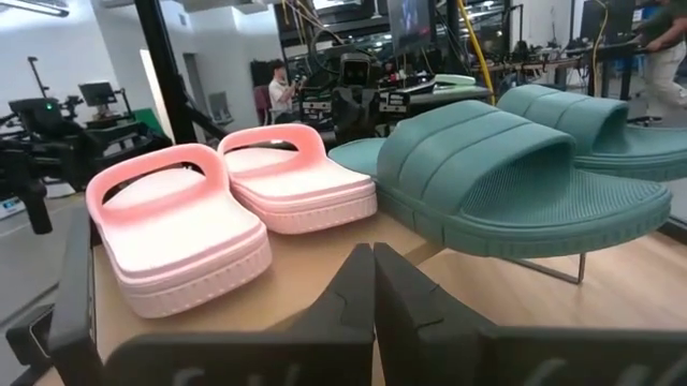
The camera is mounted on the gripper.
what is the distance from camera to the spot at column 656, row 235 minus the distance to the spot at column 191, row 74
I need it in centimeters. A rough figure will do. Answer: -446 cm
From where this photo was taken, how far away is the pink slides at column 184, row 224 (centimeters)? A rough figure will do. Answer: 21 cm
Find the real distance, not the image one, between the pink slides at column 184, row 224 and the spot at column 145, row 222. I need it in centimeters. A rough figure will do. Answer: 4 cm
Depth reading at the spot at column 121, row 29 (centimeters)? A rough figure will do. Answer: 493 cm
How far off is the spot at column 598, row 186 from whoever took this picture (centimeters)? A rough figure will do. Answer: 19 cm
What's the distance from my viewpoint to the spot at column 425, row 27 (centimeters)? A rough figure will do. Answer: 99 cm
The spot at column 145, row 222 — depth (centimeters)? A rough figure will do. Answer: 22 cm
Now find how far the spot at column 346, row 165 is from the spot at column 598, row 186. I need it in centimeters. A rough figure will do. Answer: 18 cm
